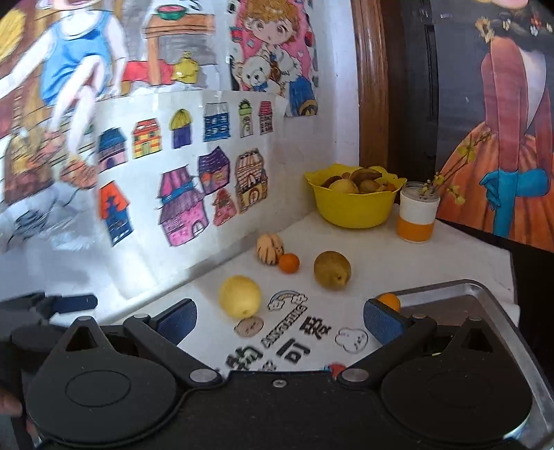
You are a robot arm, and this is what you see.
> nearer the camera? point (195,292) or point (125,68)
Reply in plain English.
Point (195,292) and point (125,68) differ in depth, and the closer of them is point (125,68).
> Work out whether point (129,342) or point (486,248) is the more distant one. Reply in plain English.
In this photo, of point (129,342) and point (486,248), the more distant one is point (486,248).
> Let me know the depth of point (228,91). Roughly is fine. Reply in plain English.
Seen from the camera, point (228,91) lies at a depth of 35 cm.
> Judging by depth only, is point (204,272) nearer to the viewer than point (306,174)? (Y/N)
Y
> I need the actual distance from point (129,342) to point (125,68), not the on-screen one. Roughly is fine. Reply in plain English.
Point (129,342) and point (125,68) sit about 32 cm from each other.
> How far does point (228,91) sit from point (486,248)? Roughly is fine. Reply in plain English.
The straight-line distance between point (486,248) and point (228,91) is 59 cm.
